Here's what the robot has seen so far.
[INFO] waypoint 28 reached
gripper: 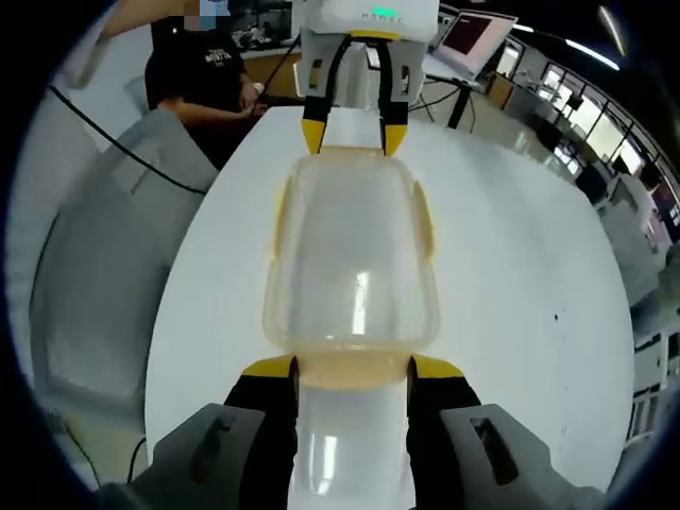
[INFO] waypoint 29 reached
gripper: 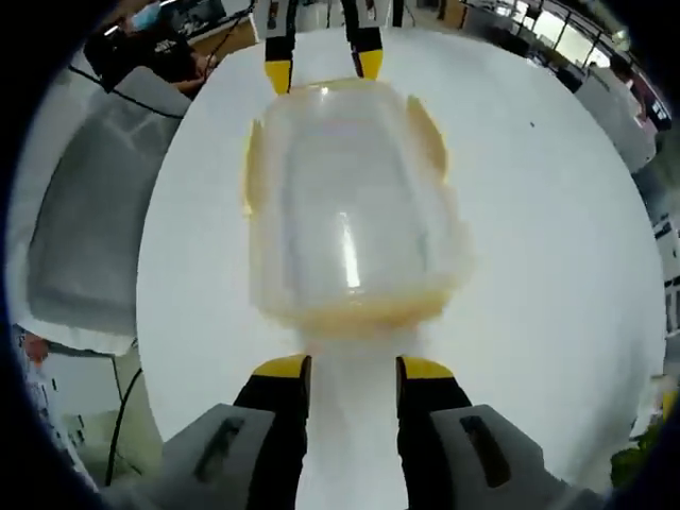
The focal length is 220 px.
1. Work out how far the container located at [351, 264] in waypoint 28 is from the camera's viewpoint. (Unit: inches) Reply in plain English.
It's about 8.3 in away.
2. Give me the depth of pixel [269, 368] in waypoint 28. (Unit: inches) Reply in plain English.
Approximately 3.5 in.
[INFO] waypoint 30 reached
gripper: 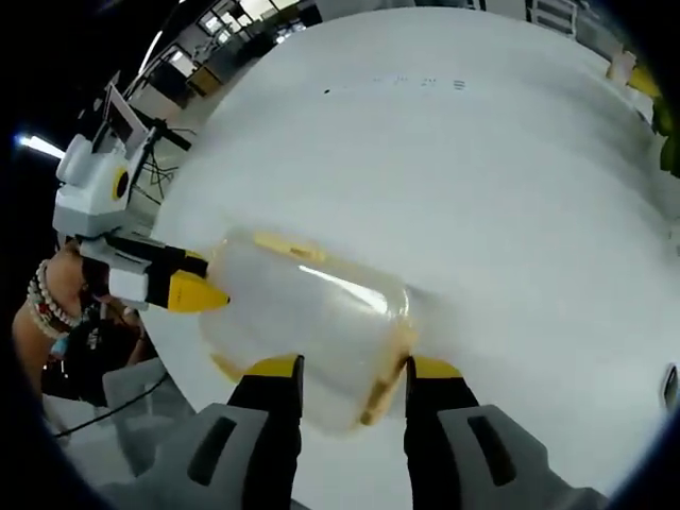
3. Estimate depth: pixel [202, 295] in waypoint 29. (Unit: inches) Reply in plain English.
Roughly 6.6 in.
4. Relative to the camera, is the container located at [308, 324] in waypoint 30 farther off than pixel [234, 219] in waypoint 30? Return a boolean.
false
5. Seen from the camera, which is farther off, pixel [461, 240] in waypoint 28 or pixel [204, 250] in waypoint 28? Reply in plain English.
Pixel [461, 240] in waypoint 28.
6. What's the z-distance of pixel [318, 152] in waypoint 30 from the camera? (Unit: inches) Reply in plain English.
Looks like 10.4 in.
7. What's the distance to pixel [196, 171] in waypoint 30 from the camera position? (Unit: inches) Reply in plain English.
Maybe 16.5 in.
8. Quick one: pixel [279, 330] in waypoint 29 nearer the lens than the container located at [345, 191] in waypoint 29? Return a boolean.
true
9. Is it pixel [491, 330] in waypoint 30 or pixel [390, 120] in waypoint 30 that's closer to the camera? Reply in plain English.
The closer one is pixel [491, 330] in waypoint 30.
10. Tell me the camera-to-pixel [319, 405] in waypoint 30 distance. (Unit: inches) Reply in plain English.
About 7.2 in from the camera.
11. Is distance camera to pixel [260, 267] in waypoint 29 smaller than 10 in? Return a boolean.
true
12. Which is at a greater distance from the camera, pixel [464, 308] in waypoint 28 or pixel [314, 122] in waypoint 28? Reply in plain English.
Pixel [464, 308] in waypoint 28 is the more distant one.
